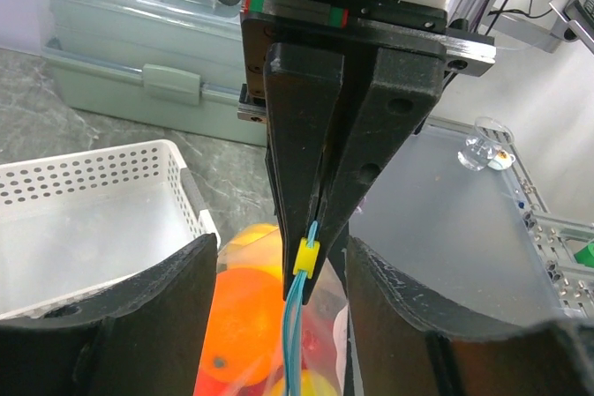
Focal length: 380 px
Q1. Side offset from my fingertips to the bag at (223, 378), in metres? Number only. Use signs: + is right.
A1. -0.037

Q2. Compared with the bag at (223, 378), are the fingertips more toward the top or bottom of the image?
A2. top

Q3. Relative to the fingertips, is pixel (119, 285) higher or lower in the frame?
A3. lower

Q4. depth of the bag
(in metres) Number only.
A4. 0.223

